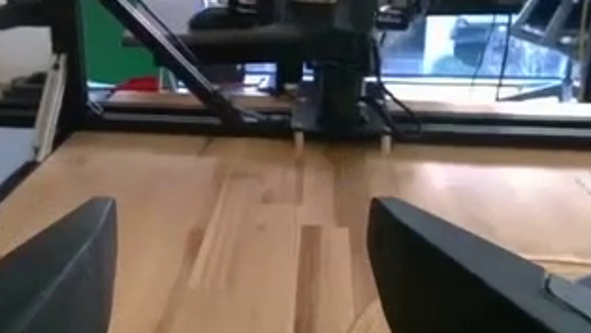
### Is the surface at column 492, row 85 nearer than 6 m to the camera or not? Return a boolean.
True

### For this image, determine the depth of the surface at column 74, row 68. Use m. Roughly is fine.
0.76 m

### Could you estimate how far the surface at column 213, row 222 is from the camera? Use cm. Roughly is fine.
59 cm

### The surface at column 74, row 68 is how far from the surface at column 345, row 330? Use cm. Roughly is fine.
50 cm

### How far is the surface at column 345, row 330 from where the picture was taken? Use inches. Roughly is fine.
18 in

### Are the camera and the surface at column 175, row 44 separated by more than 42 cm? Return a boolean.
True

